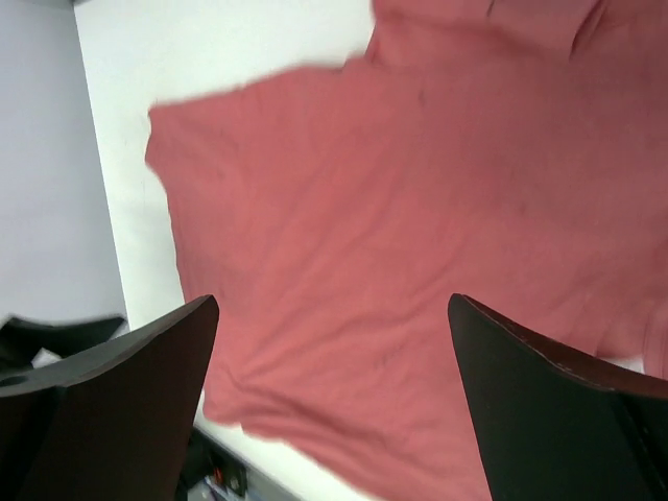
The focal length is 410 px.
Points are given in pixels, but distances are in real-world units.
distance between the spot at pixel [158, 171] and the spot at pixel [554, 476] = 24.5 inches.
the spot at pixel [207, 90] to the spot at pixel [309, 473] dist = 20.4 inches.
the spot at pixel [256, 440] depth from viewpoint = 24.4 inches.
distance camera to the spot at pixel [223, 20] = 17.6 inches.
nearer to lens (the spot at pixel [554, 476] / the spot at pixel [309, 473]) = The spot at pixel [554, 476].
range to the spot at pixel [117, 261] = 30.9 inches.
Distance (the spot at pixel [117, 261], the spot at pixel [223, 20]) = 20.7 inches.
